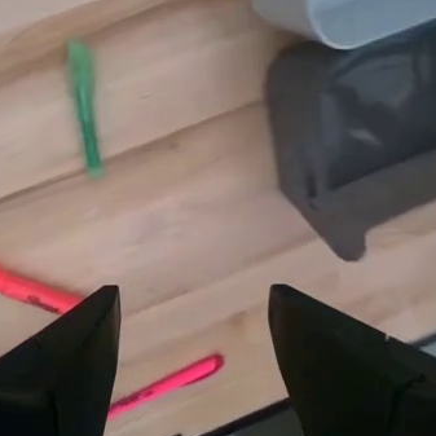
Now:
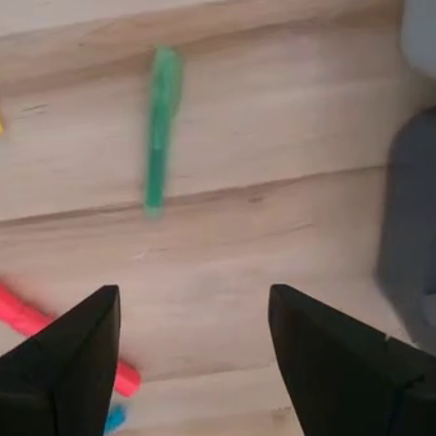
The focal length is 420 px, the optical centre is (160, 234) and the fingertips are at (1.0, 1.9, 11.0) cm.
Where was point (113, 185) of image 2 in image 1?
[59, 158]
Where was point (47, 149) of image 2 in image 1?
out of view
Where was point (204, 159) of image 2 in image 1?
[126, 122]
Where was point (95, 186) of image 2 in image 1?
[44, 162]
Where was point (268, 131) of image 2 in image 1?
[170, 90]
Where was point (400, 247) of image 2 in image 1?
[288, 160]
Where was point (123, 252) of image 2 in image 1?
[78, 212]
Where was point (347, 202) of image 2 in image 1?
[243, 133]
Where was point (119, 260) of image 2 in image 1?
[77, 219]
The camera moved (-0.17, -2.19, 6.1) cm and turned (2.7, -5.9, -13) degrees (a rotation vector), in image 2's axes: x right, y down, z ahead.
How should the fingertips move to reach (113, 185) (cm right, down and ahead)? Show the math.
In image 1: (59, 158)
Lens distortion: small
Without the rotation = (59, 158) rotated by (-2.7, 5.9, 13) degrees = (121, 164)
Parallax in y = 164 − 185 = -21 px
Pixels from centre = 164 − 234 = -70 px
Depth = (focal length × move down − pixels from centre × move ahead) / parallax = (420 × (-2.19) − (-70) × 6.1) / (-21) = (-919.8 − (-427)) / (-21) = -492.8 / (-21) = 23.5 cm
Right of the camera = (x − centre x) × depth / focal length = (113 − 160) × 23.5 / 420 = -2.6 cm
Down from the camera = (y − centre y) × depth / focal length = (185 − 234) × 23.5 / 420 = -2.7 cm
From the fingertips = (right, down, depth) − fingertips = (-2.6, -2.7, 23.5) − (1.0, 1.9, 11.0) = (-3.6, -4.6, 12.5) cm
If I closed now, would that point be between the fingertips? no
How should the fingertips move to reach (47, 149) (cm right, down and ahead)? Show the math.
In image 1: out of view, so can't triangulate
Depth ≈ 22.1 cm
Right of the camera = (x − centre x) × depth / focal length = (47 − 160) × 22.1 / 420 = -5.9 cm
Down from the camera = (y − centre y) × depth / focal length = (149 − 234) × 22.1 / 420 = -4.5 cm
From the fingertips = (right, down, depth) − fingertips = (-5.9, -4.5, 22.1) − (1.0, 1.9, 11.0) = (-6.9, -6.4, 11.1) cm
If I closed now, would that point be between the fingertips? no
